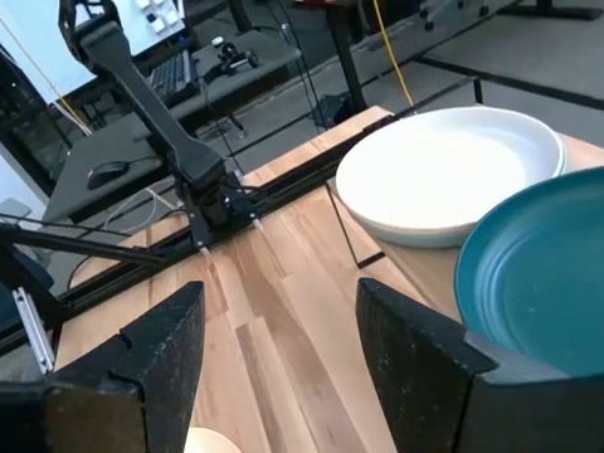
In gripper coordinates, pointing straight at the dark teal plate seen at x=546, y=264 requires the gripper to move down.
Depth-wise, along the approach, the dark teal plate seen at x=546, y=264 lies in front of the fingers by 15.6 cm.
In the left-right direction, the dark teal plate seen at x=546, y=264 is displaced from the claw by 19.9 cm right.
